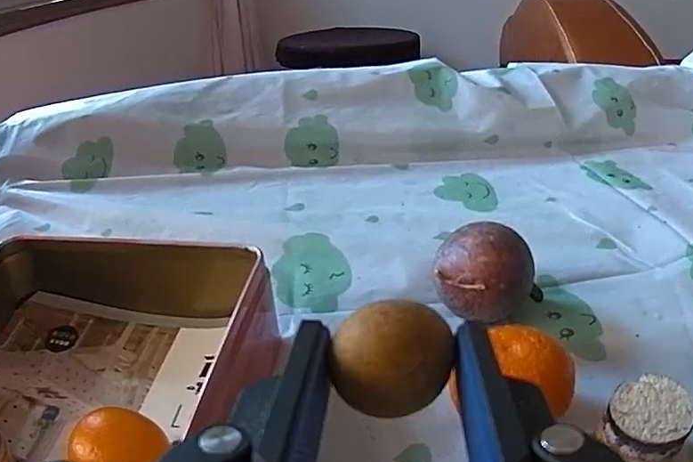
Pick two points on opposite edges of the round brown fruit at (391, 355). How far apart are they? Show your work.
Real span ≈ 2.5 cm
Opposite edges: (391, 301), (391, 417)
Span in pixels = 417 - 301 = 116 px
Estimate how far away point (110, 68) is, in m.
1.59
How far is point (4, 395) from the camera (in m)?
0.19
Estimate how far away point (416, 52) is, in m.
2.16
